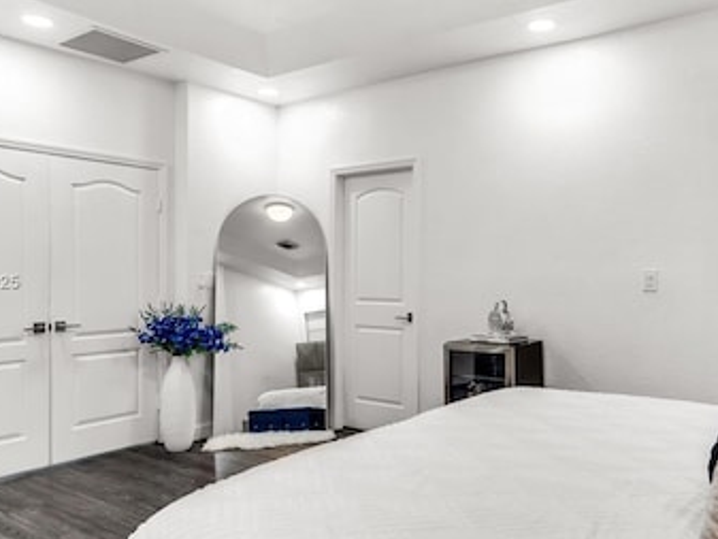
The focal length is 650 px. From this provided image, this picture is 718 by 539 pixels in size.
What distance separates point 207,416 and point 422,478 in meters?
3.55

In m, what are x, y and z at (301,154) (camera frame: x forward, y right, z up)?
(5.07, -0.42, 0.88)

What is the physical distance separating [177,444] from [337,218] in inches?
75.0

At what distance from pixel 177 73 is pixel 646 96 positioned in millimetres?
3012

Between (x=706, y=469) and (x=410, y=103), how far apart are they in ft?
11.1

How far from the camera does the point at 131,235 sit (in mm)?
4570

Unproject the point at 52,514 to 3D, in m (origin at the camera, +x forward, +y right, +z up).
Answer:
(3.33, -1.48, -1.20)

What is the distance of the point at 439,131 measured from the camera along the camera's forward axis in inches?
167

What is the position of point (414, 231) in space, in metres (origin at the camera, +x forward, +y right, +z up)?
(4.42, 0.39, 0.26)

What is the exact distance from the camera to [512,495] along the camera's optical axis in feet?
4.54

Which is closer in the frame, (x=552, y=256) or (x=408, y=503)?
(x=408, y=503)

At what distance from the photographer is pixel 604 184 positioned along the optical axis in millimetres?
3514

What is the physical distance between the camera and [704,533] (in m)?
1.04

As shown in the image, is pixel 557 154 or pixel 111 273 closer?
pixel 557 154

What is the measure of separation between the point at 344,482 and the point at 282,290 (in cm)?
343

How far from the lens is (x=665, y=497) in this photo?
1.33 m

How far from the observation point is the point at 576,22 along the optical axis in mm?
3408

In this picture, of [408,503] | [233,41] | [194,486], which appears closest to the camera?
[408,503]

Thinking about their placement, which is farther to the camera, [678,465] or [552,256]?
[552,256]

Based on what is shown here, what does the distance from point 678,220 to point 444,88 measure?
1.75 metres

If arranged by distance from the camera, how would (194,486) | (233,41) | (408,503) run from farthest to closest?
(233,41), (194,486), (408,503)

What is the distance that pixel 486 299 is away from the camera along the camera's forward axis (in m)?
4.01

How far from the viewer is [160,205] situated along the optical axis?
473 cm
